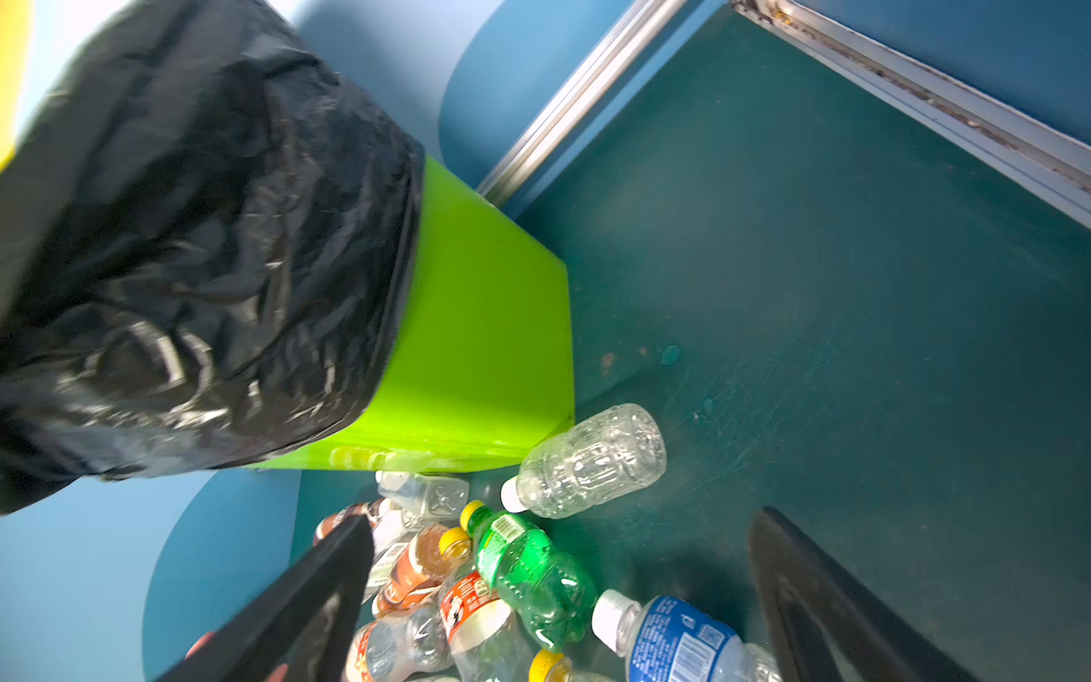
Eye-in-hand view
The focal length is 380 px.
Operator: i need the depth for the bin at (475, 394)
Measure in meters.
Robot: approx. 0.321 meters
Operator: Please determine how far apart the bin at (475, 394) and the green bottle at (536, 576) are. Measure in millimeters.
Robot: approx. 151 millimeters
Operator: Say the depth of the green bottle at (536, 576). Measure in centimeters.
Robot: approx. 31.9 centimeters
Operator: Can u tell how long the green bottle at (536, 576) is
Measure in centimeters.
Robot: approx. 16.2 centimeters
